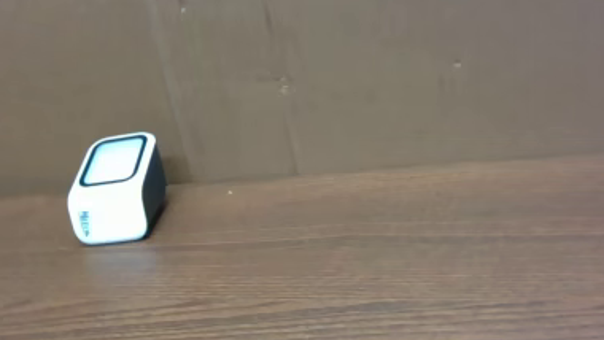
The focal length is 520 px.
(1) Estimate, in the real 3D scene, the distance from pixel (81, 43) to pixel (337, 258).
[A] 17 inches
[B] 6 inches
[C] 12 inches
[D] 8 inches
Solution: [A]
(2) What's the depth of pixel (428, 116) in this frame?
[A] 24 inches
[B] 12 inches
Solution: [A]
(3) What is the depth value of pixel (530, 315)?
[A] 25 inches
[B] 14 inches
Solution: [B]
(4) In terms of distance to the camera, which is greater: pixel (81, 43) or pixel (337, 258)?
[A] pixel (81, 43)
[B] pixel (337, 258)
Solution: [A]
